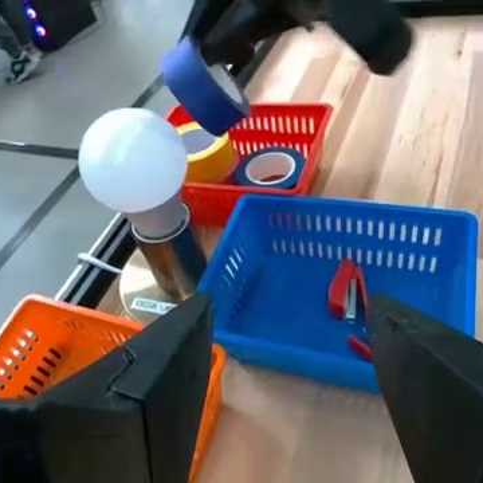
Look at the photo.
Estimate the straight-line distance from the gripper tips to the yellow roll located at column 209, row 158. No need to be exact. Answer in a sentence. The yellow roll located at column 209, row 158 is located 27 centimetres from the end effector's fingertips.
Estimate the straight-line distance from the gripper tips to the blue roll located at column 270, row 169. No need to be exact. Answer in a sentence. The blue roll located at column 270, row 169 is located 28 centimetres from the end effector's fingertips.
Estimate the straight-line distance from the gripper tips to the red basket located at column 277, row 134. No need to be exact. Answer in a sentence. The red basket located at column 277, row 134 is located 31 centimetres from the end effector's fingertips.
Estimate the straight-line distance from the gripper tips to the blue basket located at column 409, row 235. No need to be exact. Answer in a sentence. The blue basket located at column 409, row 235 is located 20 centimetres from the end effector's fingertips.
